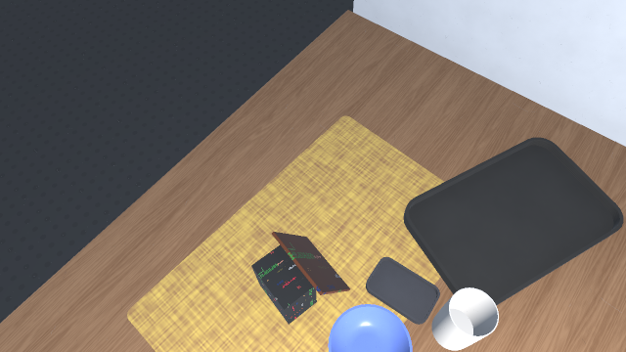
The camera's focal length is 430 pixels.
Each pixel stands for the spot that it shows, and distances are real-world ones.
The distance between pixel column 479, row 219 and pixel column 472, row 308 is 0.14 m.
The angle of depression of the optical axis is 59°.
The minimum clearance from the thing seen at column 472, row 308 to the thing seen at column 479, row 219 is 0.01 m.
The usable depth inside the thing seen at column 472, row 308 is 0.08 m.
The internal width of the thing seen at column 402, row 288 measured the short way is 0.05 m.
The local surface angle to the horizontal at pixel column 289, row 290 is 0°.
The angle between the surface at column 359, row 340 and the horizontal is 0°.
